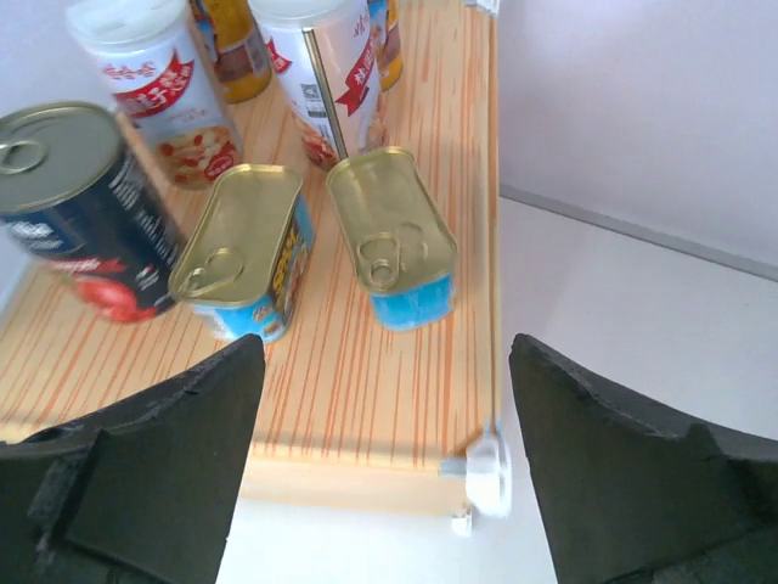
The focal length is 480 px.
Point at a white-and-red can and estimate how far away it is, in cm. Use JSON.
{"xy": [317, 39], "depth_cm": 26.1}
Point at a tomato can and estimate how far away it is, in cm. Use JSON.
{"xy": [82, 206], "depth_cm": 21.8}
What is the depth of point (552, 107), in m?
0.582
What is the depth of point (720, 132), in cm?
52.0
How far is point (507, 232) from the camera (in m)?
0.688
